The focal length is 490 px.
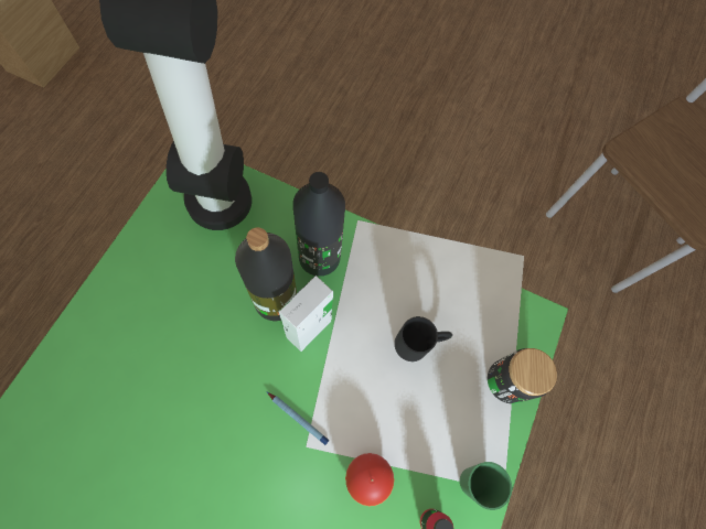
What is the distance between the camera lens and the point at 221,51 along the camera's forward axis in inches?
86.20

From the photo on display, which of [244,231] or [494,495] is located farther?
[244,231]

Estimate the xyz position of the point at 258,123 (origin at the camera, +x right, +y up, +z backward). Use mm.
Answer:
(-397, 592, -2063)

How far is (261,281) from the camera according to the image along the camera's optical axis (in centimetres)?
75.8

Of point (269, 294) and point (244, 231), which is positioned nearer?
point (269, 294)

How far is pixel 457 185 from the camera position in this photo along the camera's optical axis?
6.606ft

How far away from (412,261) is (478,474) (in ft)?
1.41

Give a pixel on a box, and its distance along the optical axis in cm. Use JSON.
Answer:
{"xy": [307, 313], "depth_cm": 78.6}

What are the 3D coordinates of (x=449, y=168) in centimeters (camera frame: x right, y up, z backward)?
(40.2, 40.2, -204.2)

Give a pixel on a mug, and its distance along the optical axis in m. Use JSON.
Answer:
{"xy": [418, 338], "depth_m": 0.978}

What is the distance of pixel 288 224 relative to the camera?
1056 mm

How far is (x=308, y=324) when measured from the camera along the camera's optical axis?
831 mm

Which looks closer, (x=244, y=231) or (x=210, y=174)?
(x=210, y=174)

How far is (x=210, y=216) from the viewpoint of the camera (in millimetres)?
1013

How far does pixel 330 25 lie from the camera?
2.28 meters

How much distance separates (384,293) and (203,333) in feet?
1.21

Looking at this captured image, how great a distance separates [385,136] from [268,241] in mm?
1479

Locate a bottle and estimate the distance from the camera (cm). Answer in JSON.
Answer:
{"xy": [266, 271], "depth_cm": 74.7}

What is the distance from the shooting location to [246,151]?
201.1 cm

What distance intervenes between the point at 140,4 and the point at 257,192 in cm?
50.3

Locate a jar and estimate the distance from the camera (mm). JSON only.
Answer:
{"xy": [522, 376], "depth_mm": 837}
